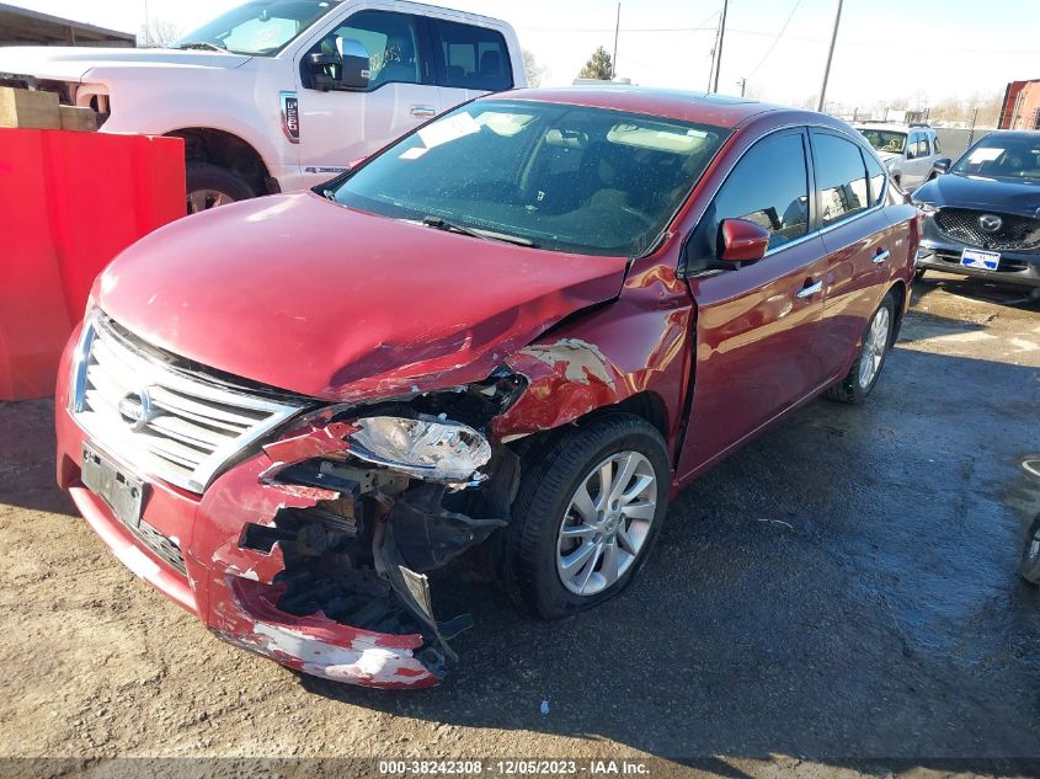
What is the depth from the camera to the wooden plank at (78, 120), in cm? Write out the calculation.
Edges: (60, 117), (96, 120)
True size parallel to the image plane ≈ 19.1 cm
Apparent size = sqrt((96 - 60)^2 + (120 - 117)^2) = 36 px
Focal length ≈ 840 px
Depth = focal length * true size / apparent size = 840 * 19.1 / 36 = 445.7 cm
